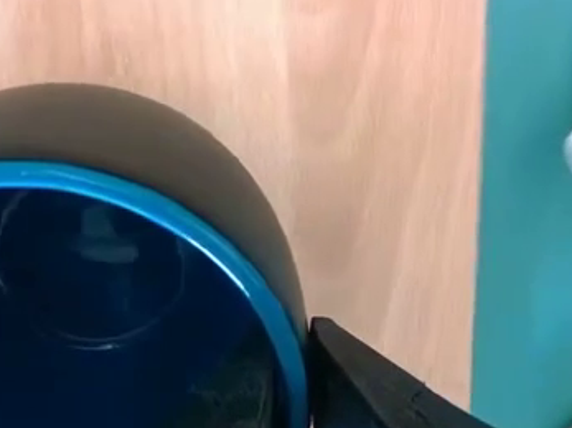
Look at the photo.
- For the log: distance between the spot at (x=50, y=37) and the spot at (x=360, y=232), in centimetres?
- Around 12.0 centimetres
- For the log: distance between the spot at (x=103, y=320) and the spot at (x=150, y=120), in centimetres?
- Around 7.6 centimetres
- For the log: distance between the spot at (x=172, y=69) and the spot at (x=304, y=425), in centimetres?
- Around 11.9 centimetres
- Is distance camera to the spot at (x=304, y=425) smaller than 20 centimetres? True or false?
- True
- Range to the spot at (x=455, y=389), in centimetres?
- Around 22.6 centimetres
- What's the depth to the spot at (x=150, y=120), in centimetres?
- Around 10.0 centimetres
